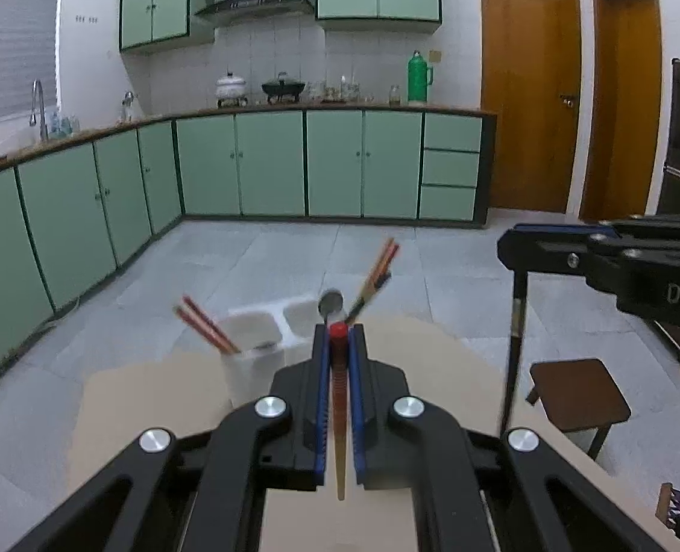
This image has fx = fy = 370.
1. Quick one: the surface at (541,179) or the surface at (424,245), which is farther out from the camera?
The surface at (541,179), it's more distant.
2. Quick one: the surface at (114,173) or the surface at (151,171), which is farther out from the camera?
The surface at (151,171), it's more distant.
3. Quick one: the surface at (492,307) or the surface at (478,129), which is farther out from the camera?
The surface at (478,129), it's more distant.
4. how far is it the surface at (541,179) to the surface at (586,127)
roughly 61 cm
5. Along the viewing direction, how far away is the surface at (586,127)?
It's about 231 cm away.
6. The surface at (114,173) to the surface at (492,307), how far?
200 cm or so.
